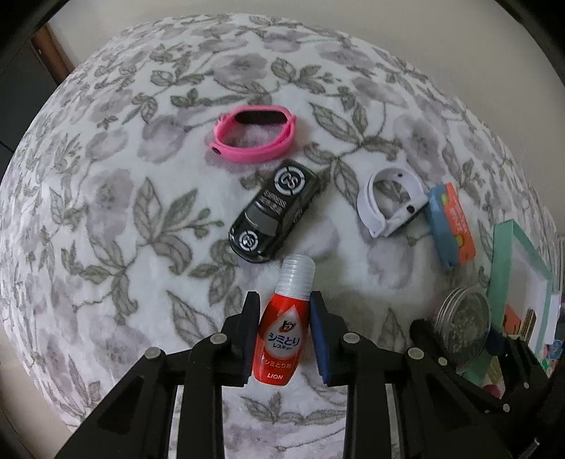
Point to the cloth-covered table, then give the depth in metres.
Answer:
(117, 197), 0.143 metres

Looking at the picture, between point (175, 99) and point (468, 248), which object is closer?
point (468, 248)

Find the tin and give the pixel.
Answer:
[463,328]

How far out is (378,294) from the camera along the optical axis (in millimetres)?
143

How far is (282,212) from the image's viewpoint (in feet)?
0.40

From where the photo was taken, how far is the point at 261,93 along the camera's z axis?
0.559 feet

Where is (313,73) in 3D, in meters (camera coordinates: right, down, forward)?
(0.035, -0.182, 0.181)

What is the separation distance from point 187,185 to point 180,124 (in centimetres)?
6.8

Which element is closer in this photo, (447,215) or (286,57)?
(447,215)

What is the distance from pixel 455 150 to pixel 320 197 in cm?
19.3

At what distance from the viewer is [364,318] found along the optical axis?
0.14 meters

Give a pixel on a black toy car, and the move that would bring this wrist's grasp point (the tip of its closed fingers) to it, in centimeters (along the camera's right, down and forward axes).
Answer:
(273, 217), offset (-0.4, -4.9, -0.8)

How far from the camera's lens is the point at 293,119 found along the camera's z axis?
0.15 m

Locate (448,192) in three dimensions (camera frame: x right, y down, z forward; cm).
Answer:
(14.2, -4.3, 14.2)

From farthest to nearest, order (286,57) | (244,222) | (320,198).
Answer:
(286,57) → (320,198) → (244,222)

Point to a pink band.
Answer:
(255,138)

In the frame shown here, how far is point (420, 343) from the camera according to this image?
121 millimetres

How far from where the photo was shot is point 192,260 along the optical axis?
0.458 ft

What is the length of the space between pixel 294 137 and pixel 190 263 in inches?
4.91

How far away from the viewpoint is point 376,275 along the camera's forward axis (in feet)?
0.48

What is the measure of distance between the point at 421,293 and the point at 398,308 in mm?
25

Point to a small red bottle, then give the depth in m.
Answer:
(282, 334), 0.105 m
